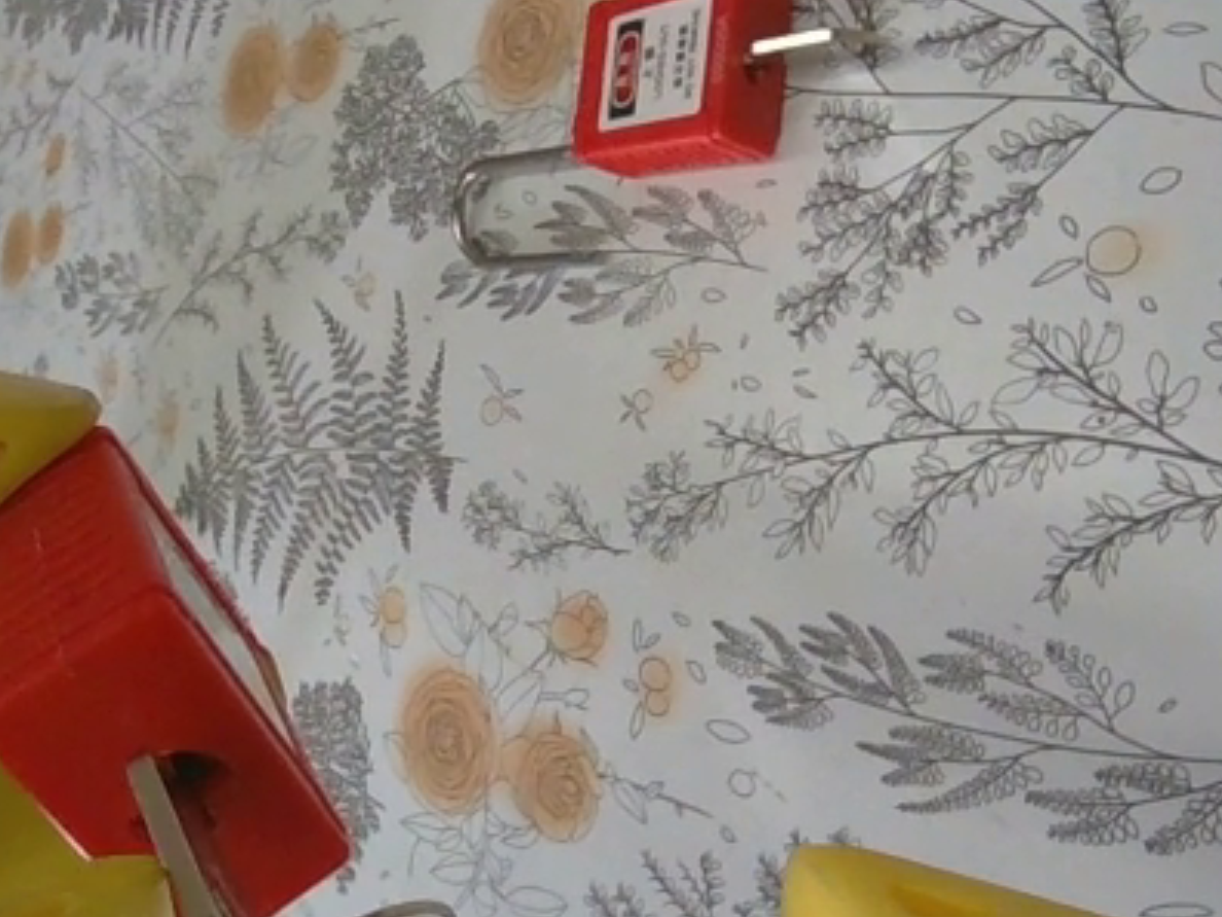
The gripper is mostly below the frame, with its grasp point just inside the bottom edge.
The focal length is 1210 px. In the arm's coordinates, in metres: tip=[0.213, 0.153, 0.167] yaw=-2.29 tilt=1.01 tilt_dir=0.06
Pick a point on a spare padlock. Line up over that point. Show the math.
Spare padlock: at (689, 72)
Going straight down, the gripper lands at: (1190, 782)
Offset right in the picture ≈ -0.071 m
Offset up in the picture ≈ 0.148 m
Picture right, in the arm's axes = (cos(yaw), sin(yaw)) = (cos(-2.29), sin(-2.29)) = (-0.659, -0.752)
Picture up, in the arm's axes = (-sin(yaw), cos(yaw)) = (0.752, -0.659)
Move = offset right × picture right + offset up × picture up = -0.071 × (-0.659, -0.752) + 0.148 × (0.752, -0.659) = (0.158, -0.044) m
New position = tip + move = (0.213, 0.153) + (0.158, -0.044) = (0.371, 0.109) m
Distance to move = √(0.158² + (-0.044)²) = 0.164 m
Lined up already (within 0.02 m)? 0.164 ≥ 0.02, so no
